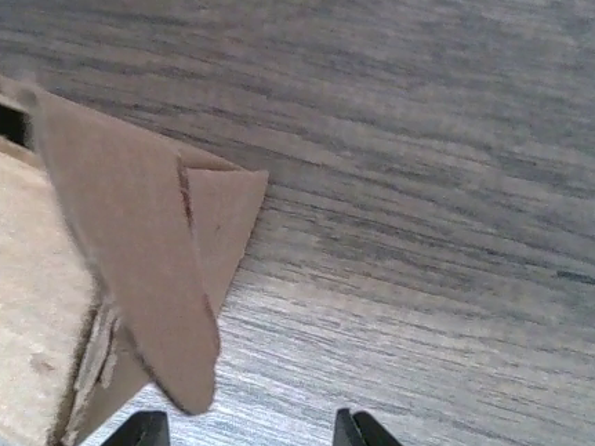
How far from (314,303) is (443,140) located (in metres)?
0.066

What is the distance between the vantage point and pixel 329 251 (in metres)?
0.175

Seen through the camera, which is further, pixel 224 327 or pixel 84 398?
pixel 224 327

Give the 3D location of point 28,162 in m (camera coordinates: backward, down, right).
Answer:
(-0.081, -0.010, -0.042)

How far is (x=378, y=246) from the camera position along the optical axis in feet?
0.573

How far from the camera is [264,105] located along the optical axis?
0.179m

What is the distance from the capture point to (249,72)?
0.592ft

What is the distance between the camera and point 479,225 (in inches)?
6.83

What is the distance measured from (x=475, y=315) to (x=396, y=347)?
2.6 cm

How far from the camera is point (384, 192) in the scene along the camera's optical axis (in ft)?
0.576

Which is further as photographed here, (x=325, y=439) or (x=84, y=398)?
(x=325, y=439)

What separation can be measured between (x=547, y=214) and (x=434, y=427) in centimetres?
7.4

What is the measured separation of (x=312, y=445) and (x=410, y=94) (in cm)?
11.7

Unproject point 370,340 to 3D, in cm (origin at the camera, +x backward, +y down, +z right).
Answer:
(-17.3, 3.7, 2.3)

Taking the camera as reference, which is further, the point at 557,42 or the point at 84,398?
the point at 557,42

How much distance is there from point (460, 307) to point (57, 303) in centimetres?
12.7

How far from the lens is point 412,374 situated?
17.2 cm

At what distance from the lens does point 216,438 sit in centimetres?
17.3

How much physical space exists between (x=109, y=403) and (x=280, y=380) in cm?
8.7

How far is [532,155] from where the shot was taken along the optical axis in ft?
0.571

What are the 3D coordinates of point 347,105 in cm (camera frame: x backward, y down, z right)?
(-17.8, -3.8, 1.6)
